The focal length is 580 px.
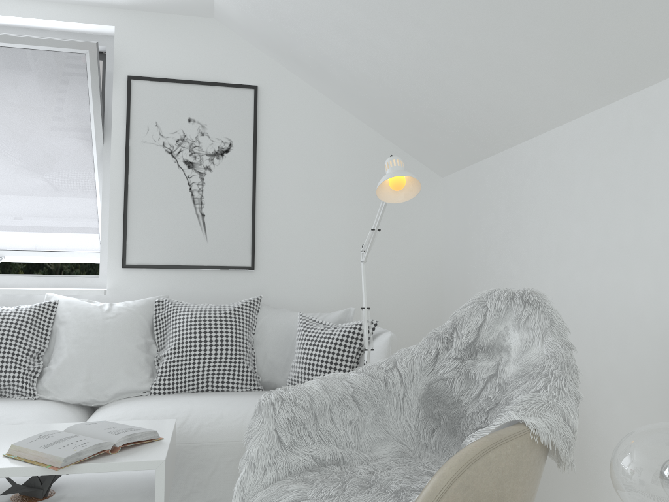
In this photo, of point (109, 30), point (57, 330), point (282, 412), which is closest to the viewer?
point (282, 412)

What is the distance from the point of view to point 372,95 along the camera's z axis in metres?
3.10

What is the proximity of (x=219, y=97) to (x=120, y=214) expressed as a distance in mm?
864

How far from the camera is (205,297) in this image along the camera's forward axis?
327 centimetres

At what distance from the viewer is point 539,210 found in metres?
2.50

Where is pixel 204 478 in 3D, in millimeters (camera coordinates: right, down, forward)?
(-489, 856, 2186)

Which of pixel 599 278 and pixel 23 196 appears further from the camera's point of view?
pixel 23 196

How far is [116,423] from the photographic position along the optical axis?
5.73ft

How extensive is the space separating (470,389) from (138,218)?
2.21 metres

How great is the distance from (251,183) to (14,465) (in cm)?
214

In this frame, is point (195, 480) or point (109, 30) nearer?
point (195, 480)

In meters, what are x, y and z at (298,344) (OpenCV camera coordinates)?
(-0.16, 0.43, 2.63)

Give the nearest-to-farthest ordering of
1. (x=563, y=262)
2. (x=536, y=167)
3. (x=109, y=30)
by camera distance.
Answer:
(x=563, y=262) → (x=536, y=167) → (x=109, y=30)

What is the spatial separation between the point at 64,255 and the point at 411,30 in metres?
2.53

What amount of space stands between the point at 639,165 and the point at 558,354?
2.68ft

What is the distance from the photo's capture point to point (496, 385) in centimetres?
161

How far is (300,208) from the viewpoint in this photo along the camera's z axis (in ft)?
11.2

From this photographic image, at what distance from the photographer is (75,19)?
3196 mm

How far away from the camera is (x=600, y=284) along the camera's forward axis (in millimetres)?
2100

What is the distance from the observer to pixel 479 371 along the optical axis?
1.67 metres

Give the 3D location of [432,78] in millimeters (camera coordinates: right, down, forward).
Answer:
(438, -772, 2599)

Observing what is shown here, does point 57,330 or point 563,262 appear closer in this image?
point 563,262

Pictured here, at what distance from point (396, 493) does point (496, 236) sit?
177 cm
